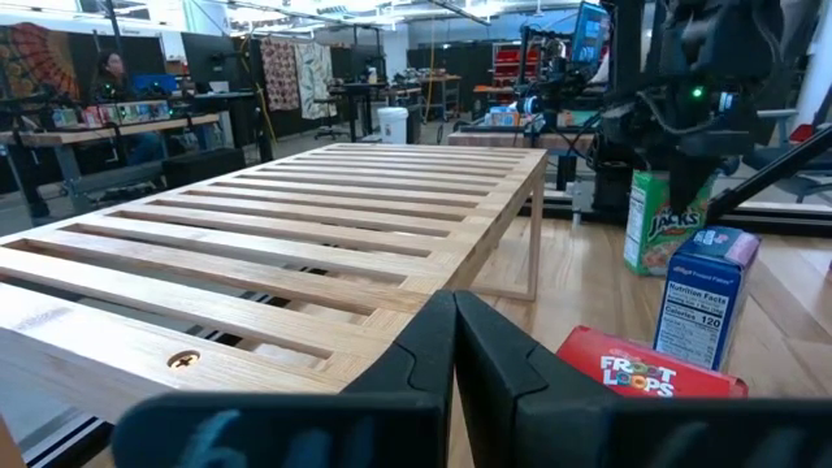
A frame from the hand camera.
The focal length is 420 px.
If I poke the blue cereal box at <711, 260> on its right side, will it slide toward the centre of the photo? yes
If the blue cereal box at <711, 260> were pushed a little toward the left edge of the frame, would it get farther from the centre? no
